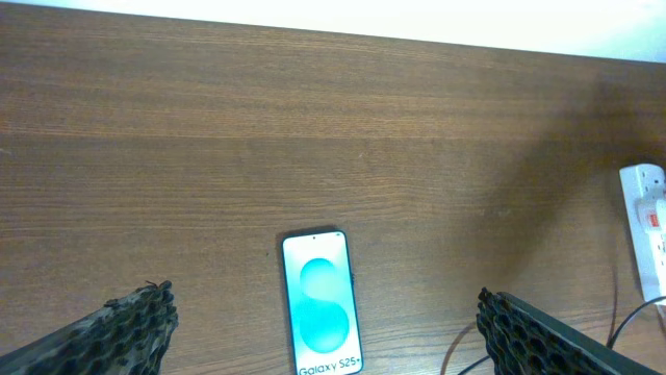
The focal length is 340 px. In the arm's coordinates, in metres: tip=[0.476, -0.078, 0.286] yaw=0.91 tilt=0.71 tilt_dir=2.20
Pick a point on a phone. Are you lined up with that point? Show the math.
Phone: at (317, 270)
Going straight down, the gripper lands at: (269, 274)
Gap right in the image: about 0.053 m
Gap up in the image: about 0.004 m
Image right, in the arm's axes = (cos(yaw), sin(yaw)) = (cos(0.91), sin(0.91)) = (0.614, 0.790)
Image up, in the arm's axes = (-sin(yaw), cos(yaw)) = (-0.790, 0.614)
Move = gap right * image right + gap up * image up = 0.053 * (0.614, 0.790) + 0.004 * (-0.790, 0.614) = (0.029, 0.044) m
New position = tip + move = (0.476, -0.078) + (0.029, 0.044) = (0.505, -0.034) m
Length of the move = sqrt(0.029^2 + 0.044^2) = 0.053 m
Lined up (within 0.02 m)? 0.053 >= 0.02, so no
